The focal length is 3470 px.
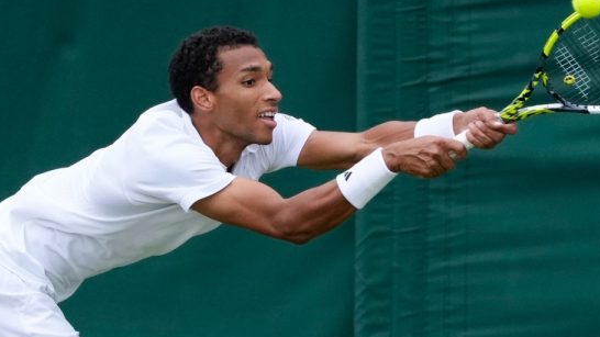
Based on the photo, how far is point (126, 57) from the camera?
1355cm

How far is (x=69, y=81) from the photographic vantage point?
13.6 metres

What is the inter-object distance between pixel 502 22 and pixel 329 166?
1231mm

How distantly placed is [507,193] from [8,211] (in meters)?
2.27

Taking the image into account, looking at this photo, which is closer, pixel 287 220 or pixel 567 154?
pixel 287 220

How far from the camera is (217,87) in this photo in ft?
34.4

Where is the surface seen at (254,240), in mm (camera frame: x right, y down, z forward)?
(-176, 279, 13368)

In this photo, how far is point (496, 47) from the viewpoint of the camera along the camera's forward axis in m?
12.3

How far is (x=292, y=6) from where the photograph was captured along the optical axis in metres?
13.2

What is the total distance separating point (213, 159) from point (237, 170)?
0.69m

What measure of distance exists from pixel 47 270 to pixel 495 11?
237 centimetres

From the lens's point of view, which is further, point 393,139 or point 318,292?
point 318,292

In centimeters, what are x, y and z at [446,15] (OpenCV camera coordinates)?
(53, -55, 1242)

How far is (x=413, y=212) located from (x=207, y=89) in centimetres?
222

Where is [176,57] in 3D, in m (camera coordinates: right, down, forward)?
(-0.38, -0.34, 10.68)

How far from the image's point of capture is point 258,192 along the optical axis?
32.6ft

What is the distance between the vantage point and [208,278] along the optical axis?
44.2ft

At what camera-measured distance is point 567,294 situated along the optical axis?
12163 millimetres

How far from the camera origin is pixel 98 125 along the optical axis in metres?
13.6

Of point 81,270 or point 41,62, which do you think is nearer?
point 81,270

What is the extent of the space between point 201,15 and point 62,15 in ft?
2.01
